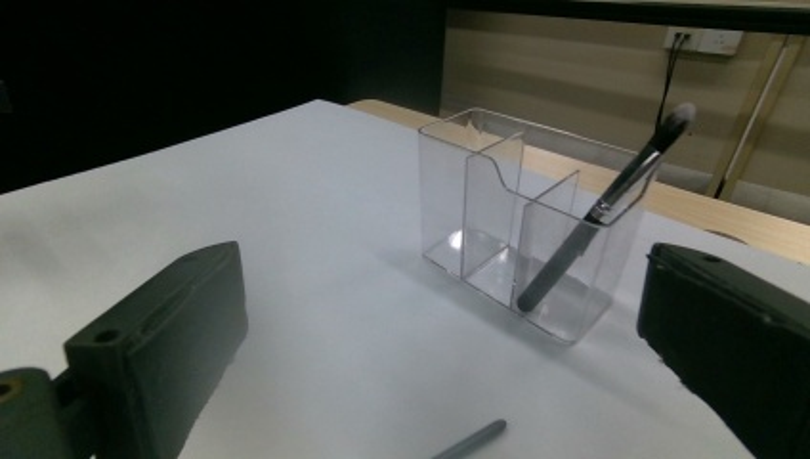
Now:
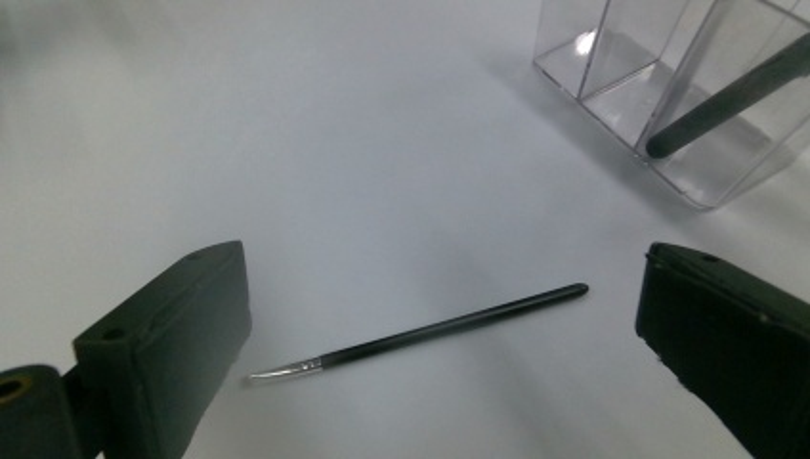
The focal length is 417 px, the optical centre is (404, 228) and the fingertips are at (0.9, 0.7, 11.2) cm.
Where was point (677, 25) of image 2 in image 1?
[512, 222]
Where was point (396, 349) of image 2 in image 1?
out of view
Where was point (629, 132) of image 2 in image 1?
[503, 296]
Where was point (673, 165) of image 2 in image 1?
[539, 315]
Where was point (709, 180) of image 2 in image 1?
[565, 322]
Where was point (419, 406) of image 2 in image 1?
out of view
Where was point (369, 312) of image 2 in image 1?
out of view
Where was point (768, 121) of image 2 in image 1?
[581, 273]
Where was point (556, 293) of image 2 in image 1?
[485, 431]
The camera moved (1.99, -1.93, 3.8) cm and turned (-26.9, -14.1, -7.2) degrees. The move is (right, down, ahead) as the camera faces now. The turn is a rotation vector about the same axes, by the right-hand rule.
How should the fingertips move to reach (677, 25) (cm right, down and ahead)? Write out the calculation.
Match in image 1: (512, 222)
Lens distortion: small
With the camera's turn undone = (512, 222) rotated by (26.9, 14.1, 7.2) degrees = (670, 21)
Parallax in x = 670 - 677 = -7 px, too small to triangulate
Estimated depth ≈ 15.0 cm
Right of the camera = (x - centre x) · depth / focal length = (677 - 404) · 15.0 / 417 = 9.8 cm
Down from the camera = (y - centre y) · depth / focal length = (25 - 228) · 15.0 / 417 = -7.3 cm
Offset = (right, down, depth) - fingertips = (9.8, -7.3, 15.0) - (0.9, 0.7, 11.2) = (8.9, -8.0, 3.8) cm
Between the fingers? no
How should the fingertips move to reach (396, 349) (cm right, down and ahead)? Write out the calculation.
Match in image 1: out of view, so can't triangulate
Estimated depth ≈ 17.3 cm
Right of the camera = (x - centre x) · depth / focal length = (396 - 404) · 17.3 / 417 = -0.3 cm
Down from the camera = (y - centre y) · depth / focal length = (349 - 228) · 17.3 / 417 = 5.0 cm
Offset = (right, down, depth) - fingertips = (-0.3, 5.0, 17.3) - (0.9, 0.7, 11.2) = (-1.2, 4.3, 6.1) cm
Between the fingers? no
